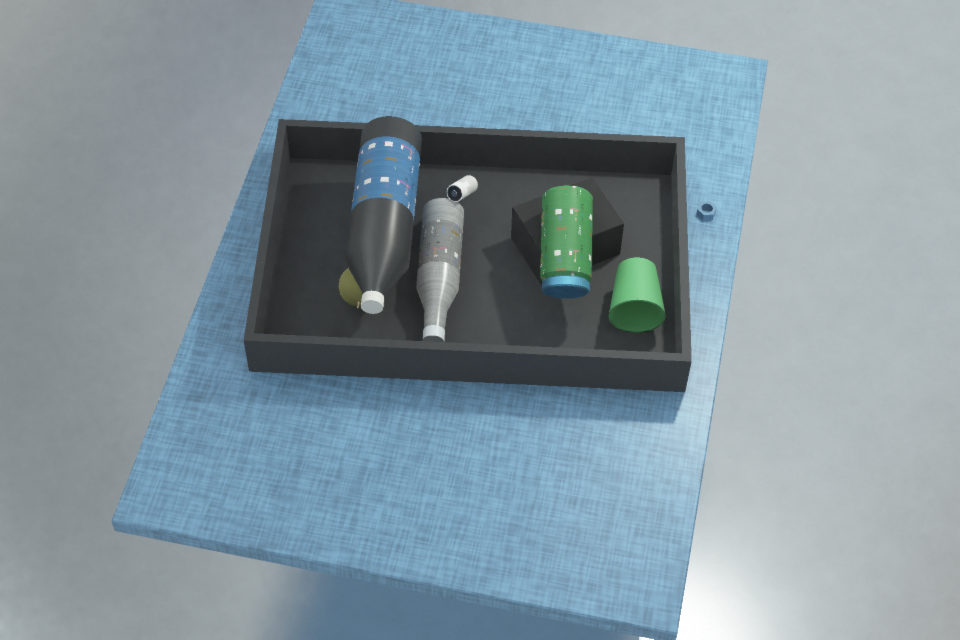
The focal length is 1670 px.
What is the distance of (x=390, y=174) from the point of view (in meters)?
2.318

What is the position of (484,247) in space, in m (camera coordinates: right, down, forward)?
(0.007, -0.105, 2.422)

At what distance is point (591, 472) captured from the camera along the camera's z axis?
2.208m

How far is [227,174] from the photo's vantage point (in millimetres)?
3330

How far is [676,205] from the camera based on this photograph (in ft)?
7.885

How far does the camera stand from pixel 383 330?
7.656ft

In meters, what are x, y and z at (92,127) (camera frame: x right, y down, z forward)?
(-0.790, -0.392, 3.398)

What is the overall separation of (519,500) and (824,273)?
4.049 feet

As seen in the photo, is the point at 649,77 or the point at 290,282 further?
the point at 649,77

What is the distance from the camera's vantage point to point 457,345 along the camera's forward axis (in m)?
2.233

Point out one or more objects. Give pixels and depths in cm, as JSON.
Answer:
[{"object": "bottle", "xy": [439, 263], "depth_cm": 232.8}]

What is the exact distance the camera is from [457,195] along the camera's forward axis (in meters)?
2.388

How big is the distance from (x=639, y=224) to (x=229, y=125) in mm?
1239

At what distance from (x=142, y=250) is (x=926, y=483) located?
5.000 ft

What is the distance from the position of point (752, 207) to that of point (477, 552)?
1383 mm

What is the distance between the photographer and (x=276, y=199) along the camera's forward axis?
239.4 cm

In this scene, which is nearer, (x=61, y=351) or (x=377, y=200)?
(x=377, y=200)

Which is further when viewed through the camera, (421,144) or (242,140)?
(242,140)
